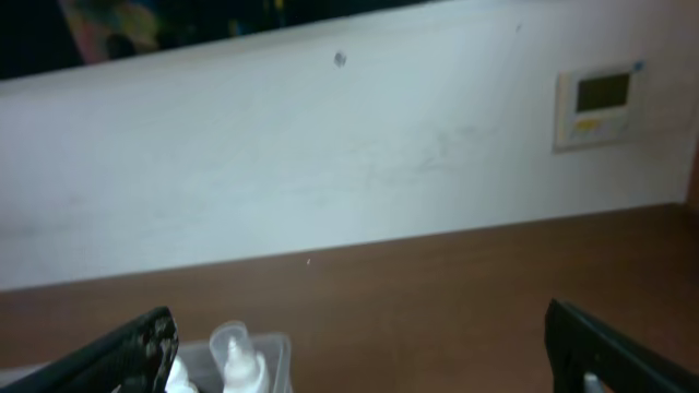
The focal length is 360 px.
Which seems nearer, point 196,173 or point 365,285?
point 365,285

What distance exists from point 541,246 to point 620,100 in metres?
0.271

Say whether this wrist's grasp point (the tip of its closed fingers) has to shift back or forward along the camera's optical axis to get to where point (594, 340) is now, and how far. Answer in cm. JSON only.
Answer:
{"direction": "back", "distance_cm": 2.4}

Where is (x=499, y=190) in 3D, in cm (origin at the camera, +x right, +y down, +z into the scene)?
(27.8, -0.9, 64.1)

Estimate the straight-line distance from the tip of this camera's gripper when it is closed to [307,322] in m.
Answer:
0.433

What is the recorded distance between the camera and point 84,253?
0.706 m

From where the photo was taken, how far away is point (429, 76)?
1.878 feet

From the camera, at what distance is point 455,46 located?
1.819 feet

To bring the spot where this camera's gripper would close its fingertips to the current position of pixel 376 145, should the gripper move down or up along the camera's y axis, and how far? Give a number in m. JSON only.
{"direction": "up", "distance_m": 0.121}

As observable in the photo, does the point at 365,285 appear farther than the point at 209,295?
No

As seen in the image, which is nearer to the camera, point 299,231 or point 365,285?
point 365,285

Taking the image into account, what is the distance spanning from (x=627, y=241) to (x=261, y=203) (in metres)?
0.612

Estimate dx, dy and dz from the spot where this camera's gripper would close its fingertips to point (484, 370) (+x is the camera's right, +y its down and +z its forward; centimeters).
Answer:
(15.0, 15.6, 28.8)

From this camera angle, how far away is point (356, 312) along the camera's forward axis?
50.3cm

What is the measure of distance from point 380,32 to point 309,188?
0.286m

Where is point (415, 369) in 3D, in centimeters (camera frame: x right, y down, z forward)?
(7.8, 19.7, 39.8)

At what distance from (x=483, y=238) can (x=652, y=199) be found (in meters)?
0.322

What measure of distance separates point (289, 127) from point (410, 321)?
14.32 inches

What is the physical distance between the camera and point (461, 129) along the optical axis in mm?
602

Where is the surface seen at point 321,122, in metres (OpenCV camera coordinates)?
(-0.042, -0.123, 0.603)

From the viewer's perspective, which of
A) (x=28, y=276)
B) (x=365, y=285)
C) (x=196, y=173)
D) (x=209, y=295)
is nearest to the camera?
(x=365, y=285)

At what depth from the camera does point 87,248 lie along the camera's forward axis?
0.702 m

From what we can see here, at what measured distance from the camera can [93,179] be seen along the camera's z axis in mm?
648

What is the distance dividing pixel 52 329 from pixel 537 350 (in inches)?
29.44

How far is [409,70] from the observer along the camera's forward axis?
56.9cm

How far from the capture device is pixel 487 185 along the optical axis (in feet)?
2.091

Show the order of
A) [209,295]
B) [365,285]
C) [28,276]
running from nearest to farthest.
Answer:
[365,285]
[209,295]
[28,276]
